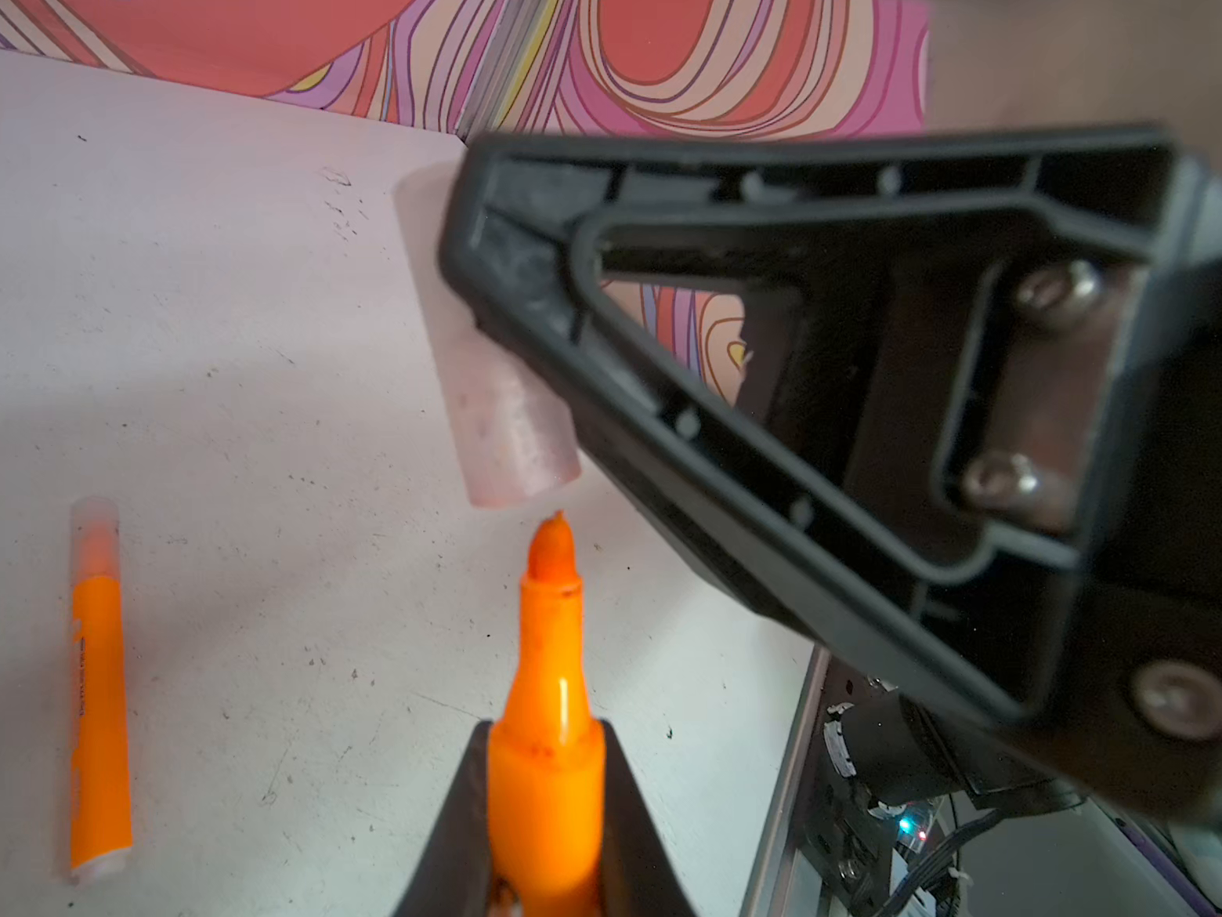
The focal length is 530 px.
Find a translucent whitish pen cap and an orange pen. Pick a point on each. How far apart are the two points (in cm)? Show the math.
Translucent whitish pen cap: pixel (508, 416), depth: about 6.1 cm
Orange pen: pixel (544, 759), depth: about 6.5 cm
Difference in the image plane: about 3.9 cm
Depth difference = 6.5 - 6.1 = 0.4 cm
Total distance = sqrt(difference in the image plane^2 + depth difference^2) = sqrt(3.9^2 + 0.4^2) = 3.9 cm
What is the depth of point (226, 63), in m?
0.514
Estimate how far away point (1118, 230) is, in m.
0.055
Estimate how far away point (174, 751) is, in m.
0.200
